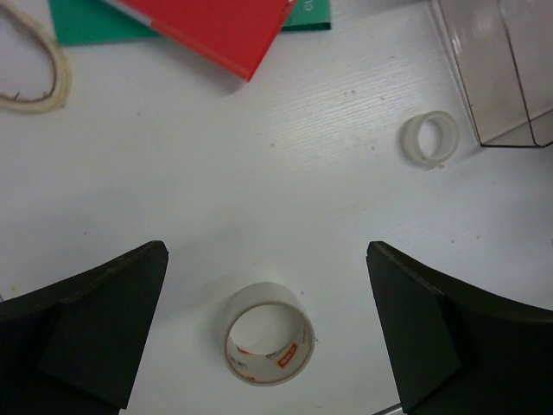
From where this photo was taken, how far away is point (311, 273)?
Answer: Approximately 0.347 m
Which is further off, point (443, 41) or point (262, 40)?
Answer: Point (443, 41)
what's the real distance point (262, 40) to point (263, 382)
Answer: Approximately 0.298 m
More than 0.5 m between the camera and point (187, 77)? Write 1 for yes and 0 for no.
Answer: 0
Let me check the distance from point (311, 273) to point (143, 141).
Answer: Approximately 0.206 m
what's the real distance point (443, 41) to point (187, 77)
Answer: Approximately 0.252 m
